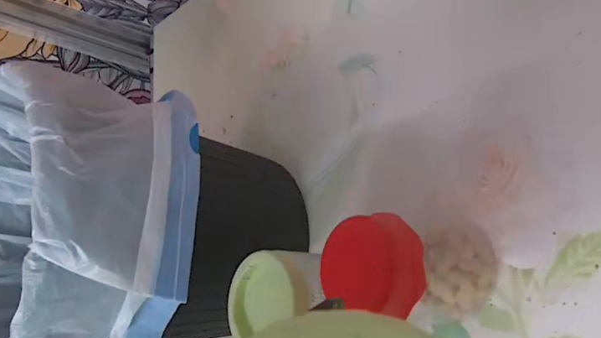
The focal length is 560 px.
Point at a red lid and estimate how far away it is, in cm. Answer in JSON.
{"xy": [374, 276], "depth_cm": 35.5}
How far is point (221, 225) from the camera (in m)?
0.48
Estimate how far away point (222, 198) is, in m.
0.49
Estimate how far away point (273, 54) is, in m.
0.64
